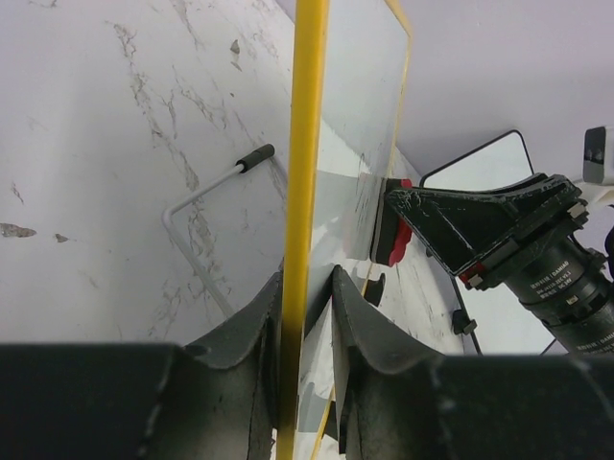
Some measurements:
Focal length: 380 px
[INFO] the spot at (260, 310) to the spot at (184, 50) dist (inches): 10
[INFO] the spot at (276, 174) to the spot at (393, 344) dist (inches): 10
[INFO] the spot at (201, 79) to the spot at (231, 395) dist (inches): 11
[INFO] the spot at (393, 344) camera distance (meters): 0.08
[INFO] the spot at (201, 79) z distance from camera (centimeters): 28
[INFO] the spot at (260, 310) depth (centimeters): 10
